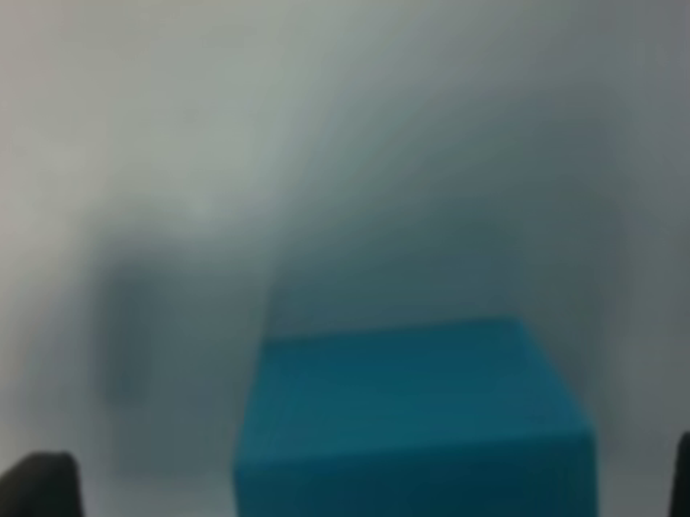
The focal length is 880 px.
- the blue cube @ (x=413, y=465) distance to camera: 4in
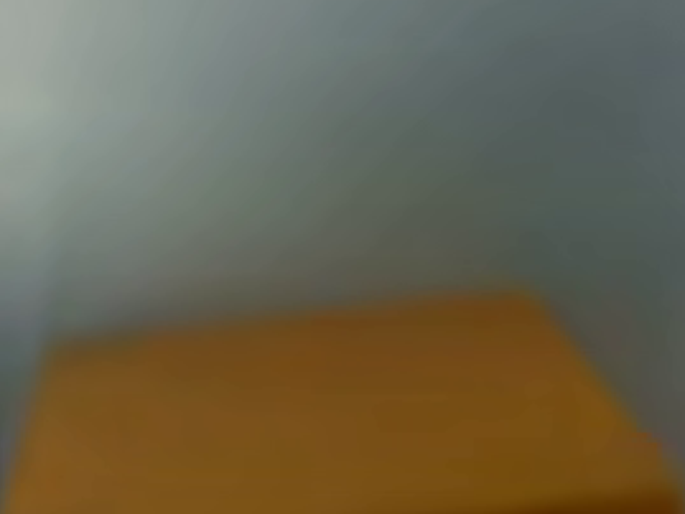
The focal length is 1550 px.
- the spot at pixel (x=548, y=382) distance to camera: 4in
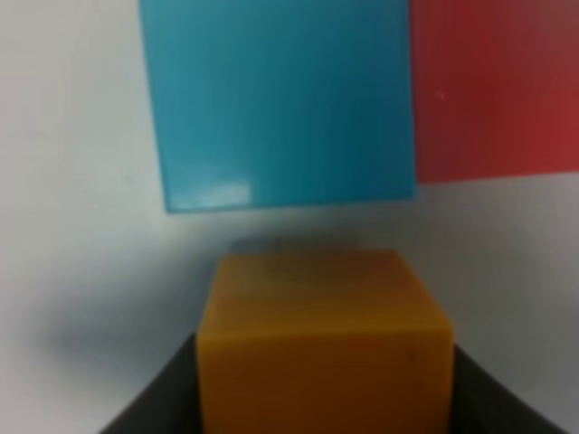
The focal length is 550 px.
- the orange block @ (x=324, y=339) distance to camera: 4in
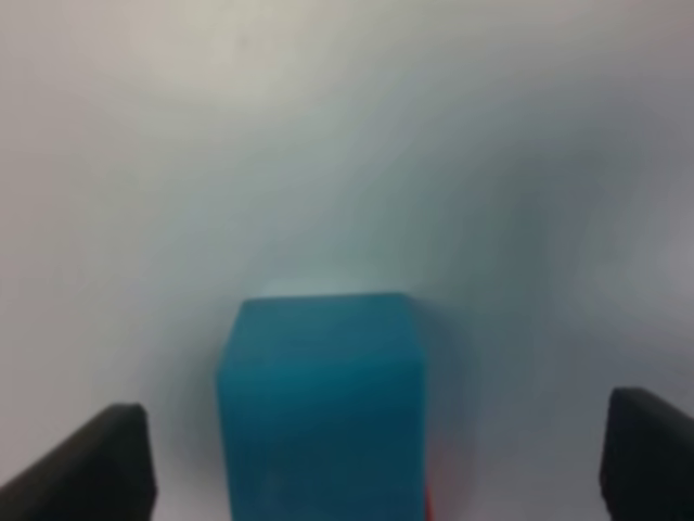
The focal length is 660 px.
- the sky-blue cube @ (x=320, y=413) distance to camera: 5in
